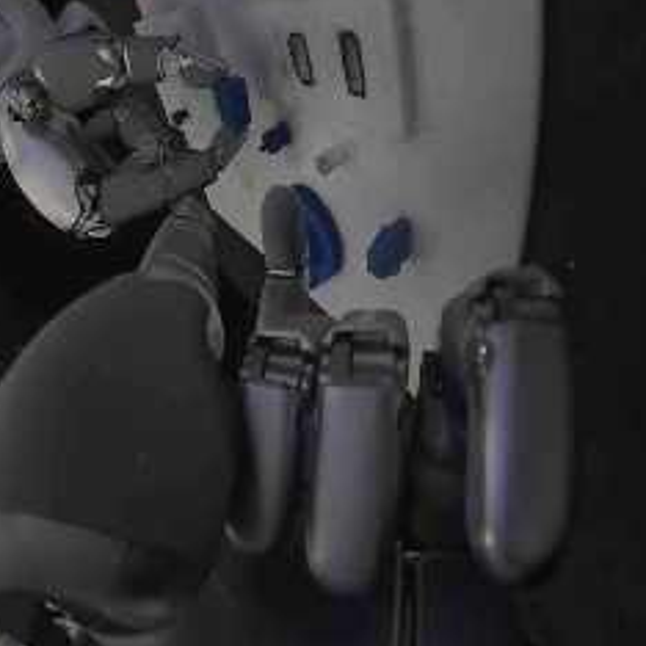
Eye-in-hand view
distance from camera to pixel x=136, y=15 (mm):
332
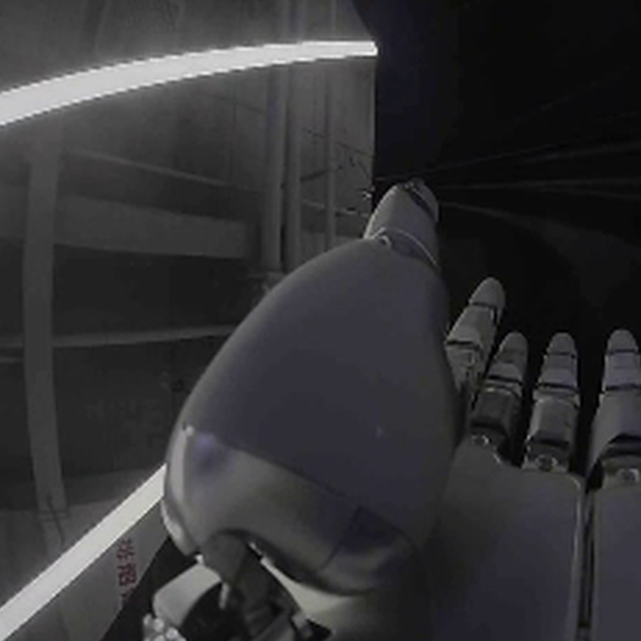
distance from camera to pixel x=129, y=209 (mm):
2048
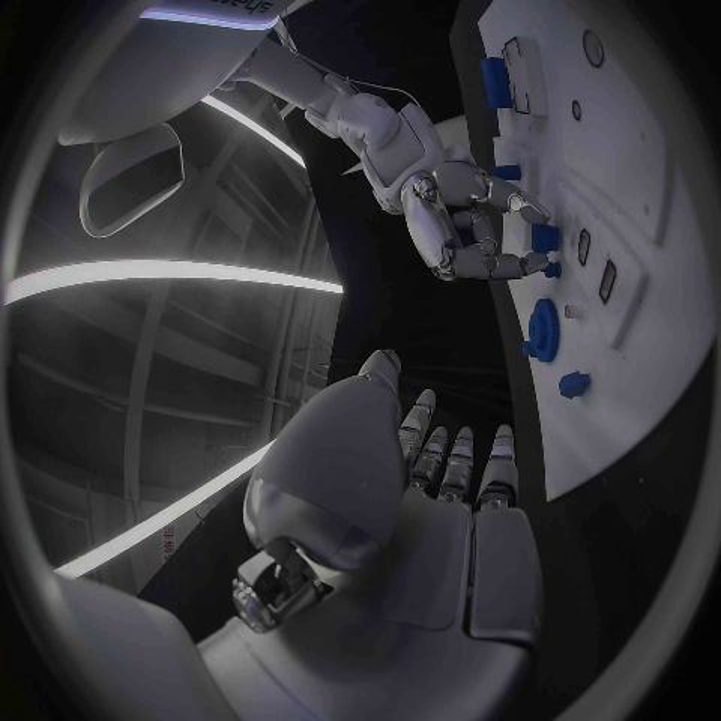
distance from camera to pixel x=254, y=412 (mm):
2400
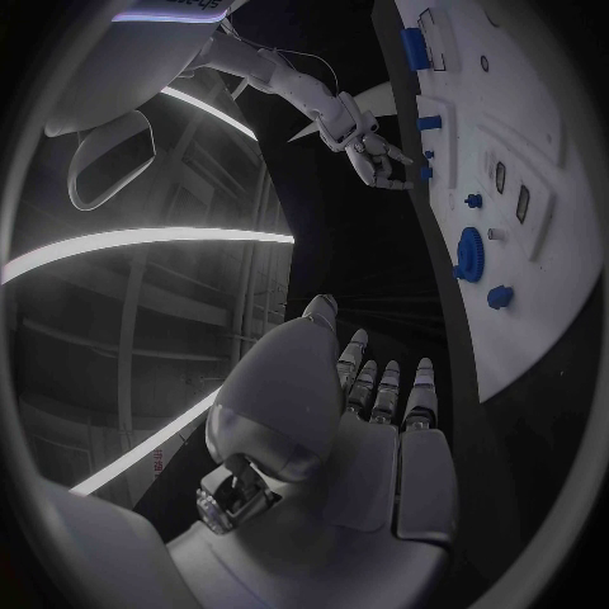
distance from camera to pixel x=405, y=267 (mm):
1118
